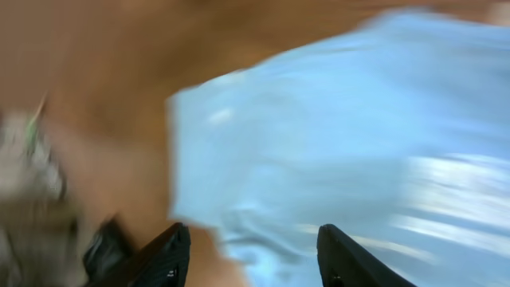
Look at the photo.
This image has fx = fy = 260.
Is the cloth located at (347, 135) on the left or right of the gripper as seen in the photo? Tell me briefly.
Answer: Right, judging by the image.
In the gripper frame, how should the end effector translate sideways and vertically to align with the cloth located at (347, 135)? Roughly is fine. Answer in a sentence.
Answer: Move the gripper 10 cm right and 4 cm down.
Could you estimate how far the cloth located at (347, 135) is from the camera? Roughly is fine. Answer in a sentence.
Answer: It's 28 cm away.
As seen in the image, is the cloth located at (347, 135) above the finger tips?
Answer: Yes.
